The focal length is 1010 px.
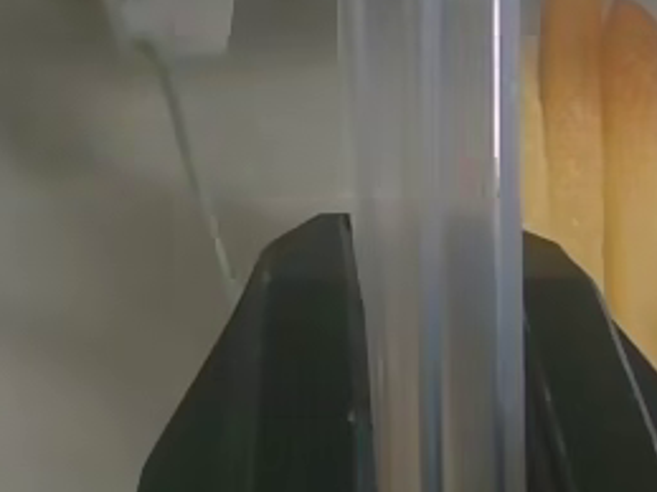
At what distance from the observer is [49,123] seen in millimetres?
167

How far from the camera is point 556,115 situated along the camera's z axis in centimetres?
11.8

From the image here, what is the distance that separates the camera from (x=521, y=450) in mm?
70

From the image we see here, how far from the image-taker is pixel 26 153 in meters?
0.17

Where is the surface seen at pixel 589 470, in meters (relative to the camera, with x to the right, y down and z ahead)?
(0.017, 0.014, 0.065)

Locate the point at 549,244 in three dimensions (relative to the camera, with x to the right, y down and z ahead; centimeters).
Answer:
(1.8, 0.0, 8.1)

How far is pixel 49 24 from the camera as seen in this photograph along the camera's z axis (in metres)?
0.17

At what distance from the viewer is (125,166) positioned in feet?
0.55

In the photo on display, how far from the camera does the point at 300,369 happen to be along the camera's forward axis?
70 mm

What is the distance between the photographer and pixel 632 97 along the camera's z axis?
12.2 cm

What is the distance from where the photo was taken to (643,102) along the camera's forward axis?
0.12 metres

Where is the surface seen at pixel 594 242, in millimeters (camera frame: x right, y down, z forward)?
(31, -1, 118)
